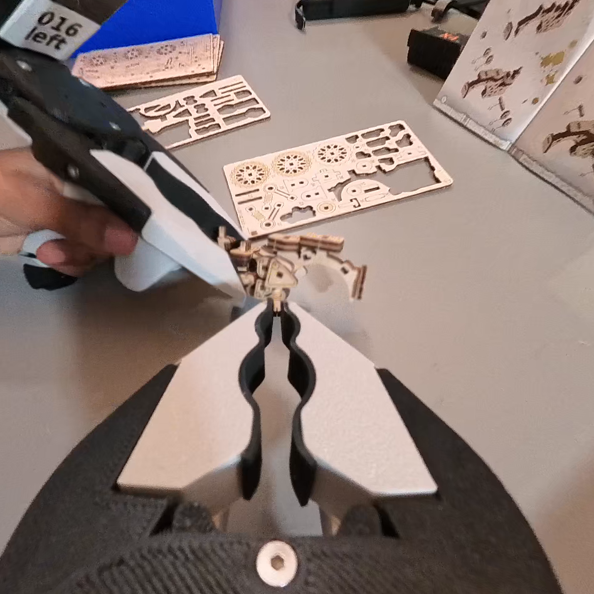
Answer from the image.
what depth is point 250,154 at
[centimeters] 31.4 cm
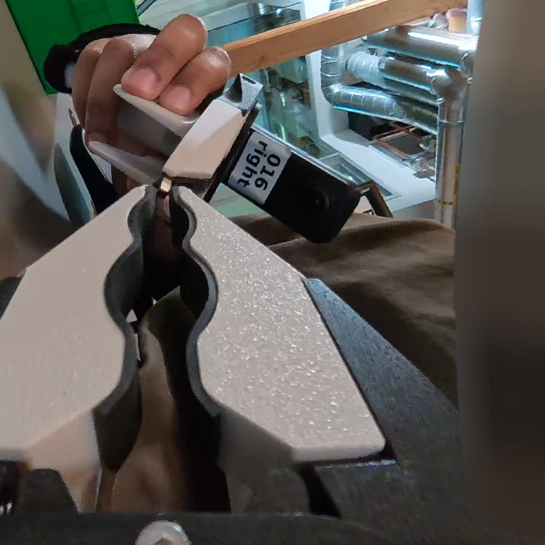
what depth is point 25,345 at
[centimeters] 7.4 cm
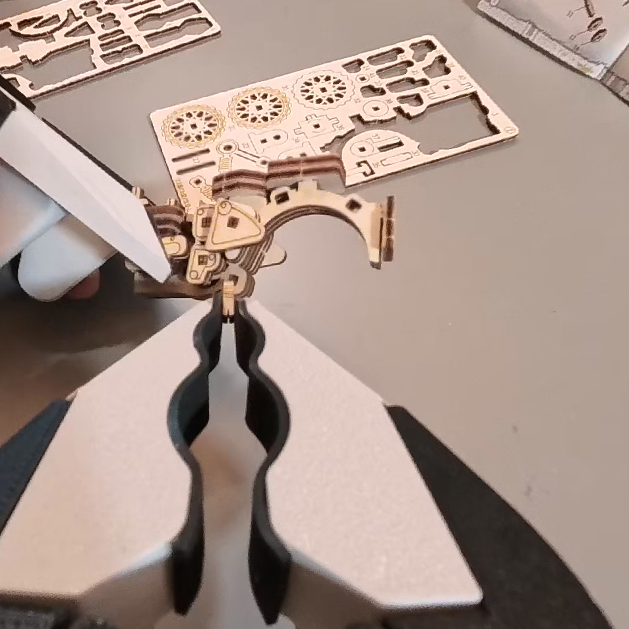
what depth is point 619,628 at
[centimeters] 16.6 cm
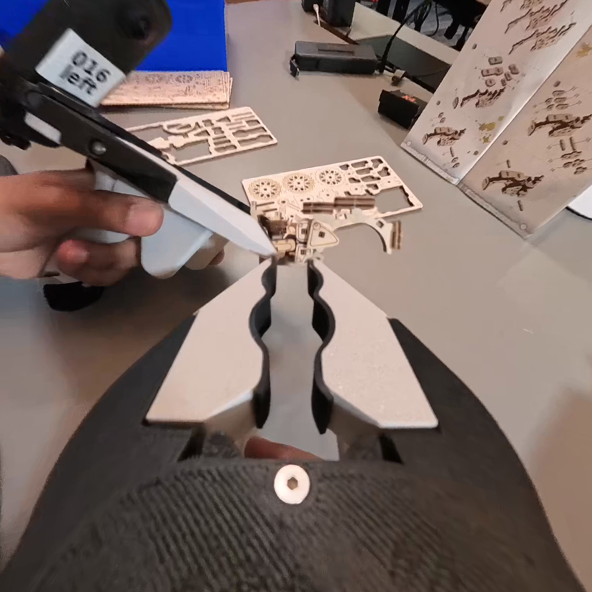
what depth is point 511,306 at
[centimeters] 23.5 cm
